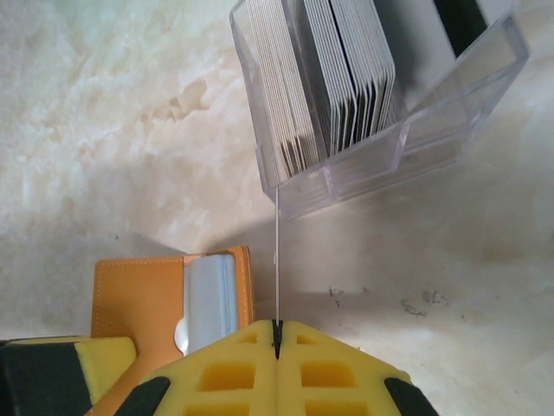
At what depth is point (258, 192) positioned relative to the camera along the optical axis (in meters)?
0.21

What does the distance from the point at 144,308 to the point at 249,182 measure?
0.356ft

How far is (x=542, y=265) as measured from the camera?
0.13 metres

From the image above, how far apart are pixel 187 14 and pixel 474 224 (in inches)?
10.16

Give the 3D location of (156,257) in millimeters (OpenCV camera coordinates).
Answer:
(-82, 31, 231)

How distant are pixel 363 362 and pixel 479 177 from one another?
0.373ft

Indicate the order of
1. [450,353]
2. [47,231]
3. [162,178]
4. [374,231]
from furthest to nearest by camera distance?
1. [47,231]
2. [162,178]
3. [374,231]
4. [450,353]

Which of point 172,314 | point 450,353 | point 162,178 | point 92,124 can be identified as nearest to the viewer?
point 450,353

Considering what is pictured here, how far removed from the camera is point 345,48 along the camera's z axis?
0.11 meters

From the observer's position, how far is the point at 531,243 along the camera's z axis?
0.13 metres

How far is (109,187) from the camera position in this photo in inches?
11.78

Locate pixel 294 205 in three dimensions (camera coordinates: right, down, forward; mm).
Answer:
(10, -3, 188)

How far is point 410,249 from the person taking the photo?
15.8 cm

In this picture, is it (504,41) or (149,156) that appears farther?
(149,156)

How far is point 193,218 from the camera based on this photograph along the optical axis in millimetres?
237

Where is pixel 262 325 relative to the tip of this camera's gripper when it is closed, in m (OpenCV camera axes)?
(-0.004, -0.007, -0.007)

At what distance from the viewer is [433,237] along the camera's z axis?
0.15 meters

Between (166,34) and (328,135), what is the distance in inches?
8.73

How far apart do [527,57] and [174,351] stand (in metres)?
0.24

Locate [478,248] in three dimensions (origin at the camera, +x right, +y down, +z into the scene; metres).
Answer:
(0.085, 0.015, 0.143)

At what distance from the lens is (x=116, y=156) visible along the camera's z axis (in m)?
0.30

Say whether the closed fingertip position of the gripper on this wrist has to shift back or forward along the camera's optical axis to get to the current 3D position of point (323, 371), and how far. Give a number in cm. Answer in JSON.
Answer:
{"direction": "back", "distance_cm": 2.1}

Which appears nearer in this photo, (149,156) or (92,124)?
(149,156)

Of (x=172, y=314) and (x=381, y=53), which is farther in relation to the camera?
(x=172, y=314)

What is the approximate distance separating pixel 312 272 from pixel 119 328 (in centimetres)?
13.4

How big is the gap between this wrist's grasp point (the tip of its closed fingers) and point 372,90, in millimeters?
81

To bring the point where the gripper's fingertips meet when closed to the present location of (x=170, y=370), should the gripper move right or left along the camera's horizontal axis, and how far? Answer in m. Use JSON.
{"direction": "left", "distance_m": 0.022}
